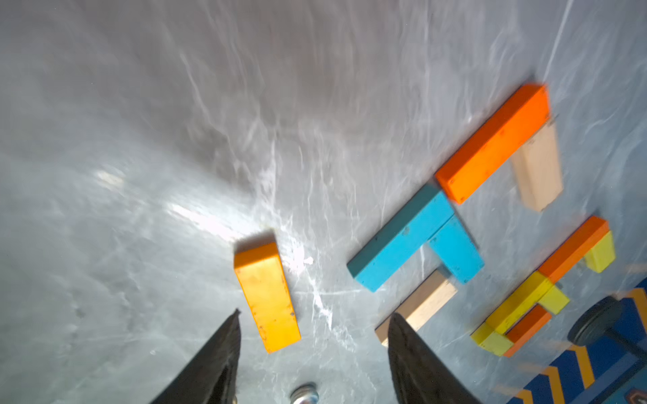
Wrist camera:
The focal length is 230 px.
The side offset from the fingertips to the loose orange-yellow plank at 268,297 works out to 1.3 in left.
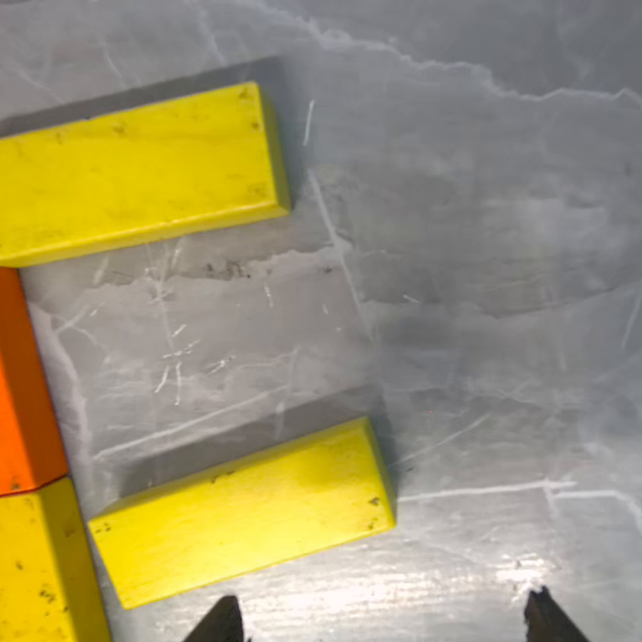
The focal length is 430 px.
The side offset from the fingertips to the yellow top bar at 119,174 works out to 2.9 in left.
